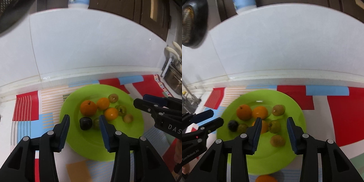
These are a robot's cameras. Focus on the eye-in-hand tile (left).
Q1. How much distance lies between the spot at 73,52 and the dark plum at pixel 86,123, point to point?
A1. around 186 mm

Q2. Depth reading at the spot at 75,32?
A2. around 181 mm

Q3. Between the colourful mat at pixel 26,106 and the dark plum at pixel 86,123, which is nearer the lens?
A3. the dark plum

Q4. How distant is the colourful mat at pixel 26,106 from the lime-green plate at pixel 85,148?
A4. around 199 mm

